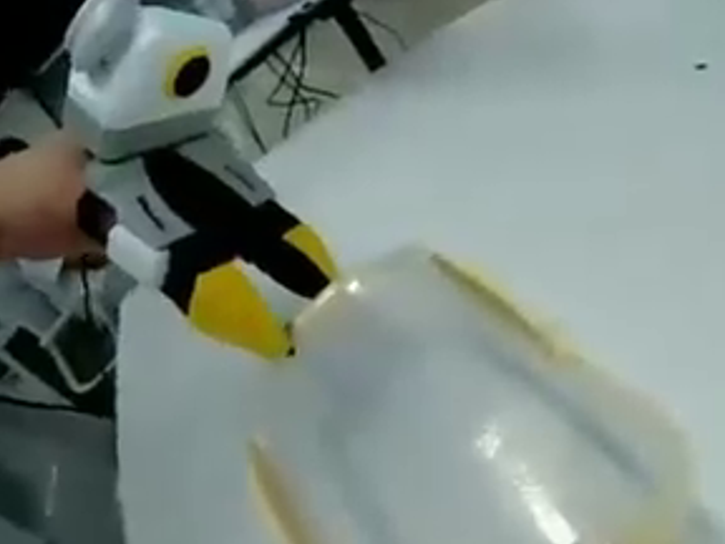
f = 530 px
Can you tell me whether the point at [570, 195] or the point at [381, 91] is closer to the camera?
The point at [570, 195]
Can you tell how far the point at [711, 159] is from the camera?
275 millimeters
Would you say the point at [56, 351] is behind the point at [605, 253], depth-wise, from the camera's view? True or false?
True
Using depth, how far is the point at [605, 253] from the point at [325, 172]?
368 millimeters
Compute the depth of the point at [325, 172] in camera coordinates.
581 millimeters
What's the camera's distance to the point at [466, 99]?
518 millimeters
In three-dimensional space, how far apart are the point at [381, 91] and the point at [570, 195]?
428 millimeters
